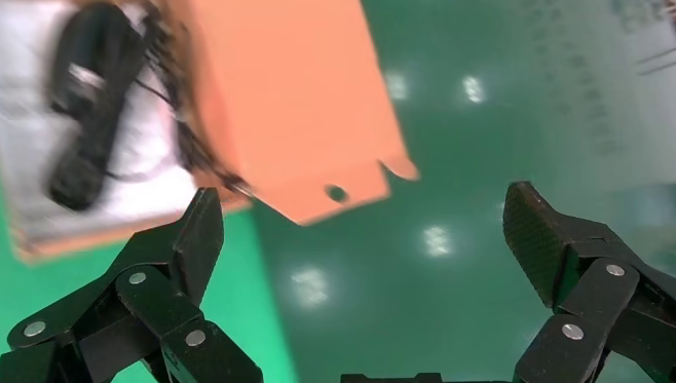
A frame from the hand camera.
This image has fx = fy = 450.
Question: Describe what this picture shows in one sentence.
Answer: Two black gripper fingers reach over a green surface, with an open orange-brown box holding a bundled black cable at the upper left.

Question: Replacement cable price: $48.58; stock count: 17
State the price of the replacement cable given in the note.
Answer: The replacement cable costs $48.58.

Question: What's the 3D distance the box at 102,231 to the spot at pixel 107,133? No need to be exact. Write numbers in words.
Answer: Eight centimetres

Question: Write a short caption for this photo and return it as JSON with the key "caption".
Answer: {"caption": "Robot gripper above an open orange-brown box holding a black cable"}

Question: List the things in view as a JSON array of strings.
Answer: ["black gripper fingers", "open orange-brown box", "bundled black cable", "dark green glossy surface", "bright green surface"]

